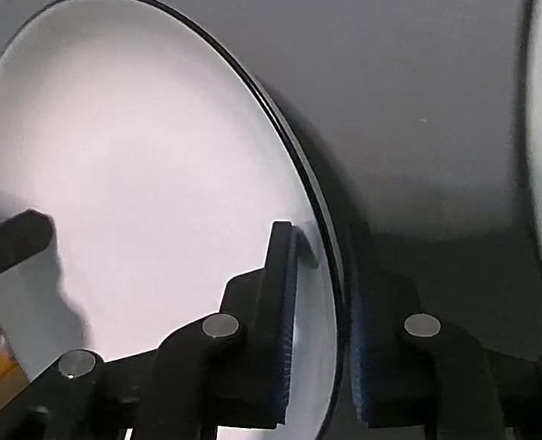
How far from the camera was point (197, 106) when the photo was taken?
0.133m

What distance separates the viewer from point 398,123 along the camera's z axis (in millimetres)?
118

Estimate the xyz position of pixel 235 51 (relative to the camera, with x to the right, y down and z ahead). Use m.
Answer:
(-0.011, -0.050, 0.133)

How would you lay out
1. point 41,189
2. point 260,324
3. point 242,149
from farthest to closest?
point 41,189 → point 242,149 → point 260,324

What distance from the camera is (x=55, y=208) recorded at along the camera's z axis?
0.172 metres

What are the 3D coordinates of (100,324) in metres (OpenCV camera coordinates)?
(-0.071, 0.046, 0.182)

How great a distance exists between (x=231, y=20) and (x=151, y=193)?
0.062m

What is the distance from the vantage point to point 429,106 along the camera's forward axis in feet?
0.371

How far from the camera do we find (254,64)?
0.132m

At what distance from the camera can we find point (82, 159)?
0.158 metres

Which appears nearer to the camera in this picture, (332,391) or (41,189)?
(332,391)

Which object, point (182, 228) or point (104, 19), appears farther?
point (182, 228)

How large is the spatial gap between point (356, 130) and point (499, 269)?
0.057 m

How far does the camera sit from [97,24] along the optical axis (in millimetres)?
127

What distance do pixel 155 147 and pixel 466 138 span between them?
3.70 inches

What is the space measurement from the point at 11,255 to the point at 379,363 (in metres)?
0.153

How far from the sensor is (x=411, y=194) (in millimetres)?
123

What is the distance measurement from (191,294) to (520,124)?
0.382 ft

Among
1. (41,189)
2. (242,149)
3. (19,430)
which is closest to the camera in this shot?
(19,430)

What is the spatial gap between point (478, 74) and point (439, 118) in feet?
0.051

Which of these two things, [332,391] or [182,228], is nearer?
[332,391]

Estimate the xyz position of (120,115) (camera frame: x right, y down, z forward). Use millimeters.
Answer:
(-50, -33, 145)

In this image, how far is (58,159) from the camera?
0.529 feet
